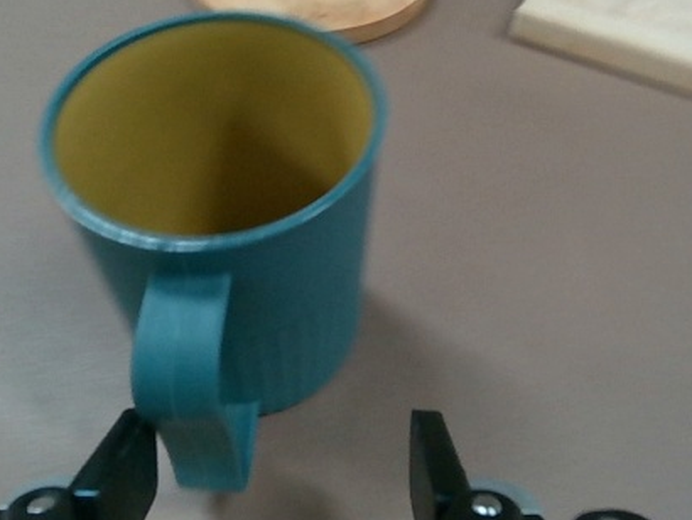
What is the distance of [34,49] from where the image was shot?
32.4 centimetres

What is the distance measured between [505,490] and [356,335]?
0.07 metres

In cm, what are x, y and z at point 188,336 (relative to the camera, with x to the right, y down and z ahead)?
(-3.1, 1.5, 13.0)

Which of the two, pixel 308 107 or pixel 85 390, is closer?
pixel 308 107

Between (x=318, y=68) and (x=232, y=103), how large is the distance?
0.03 metres

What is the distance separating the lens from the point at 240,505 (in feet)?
0.64

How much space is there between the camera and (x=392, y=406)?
21.4 centimetres

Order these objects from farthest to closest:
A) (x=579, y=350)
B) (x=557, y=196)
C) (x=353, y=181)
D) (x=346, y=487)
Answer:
(x=557, y=196)
(x=579, y=350)
(x=346, y=487)
(x=353, y=181)

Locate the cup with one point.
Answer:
[233, 228]

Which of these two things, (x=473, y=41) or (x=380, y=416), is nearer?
(x=380, y=416)

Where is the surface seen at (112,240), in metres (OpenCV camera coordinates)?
(-0.048, -0.004, 0.131)

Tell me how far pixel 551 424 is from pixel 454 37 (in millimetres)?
210

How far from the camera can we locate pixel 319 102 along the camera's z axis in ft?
0.60

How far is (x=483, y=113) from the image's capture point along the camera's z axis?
301 millimetres

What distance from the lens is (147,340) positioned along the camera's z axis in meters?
0.13

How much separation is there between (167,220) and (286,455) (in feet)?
0.27

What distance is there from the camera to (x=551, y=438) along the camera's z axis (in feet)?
0.69

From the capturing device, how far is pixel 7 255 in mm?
245
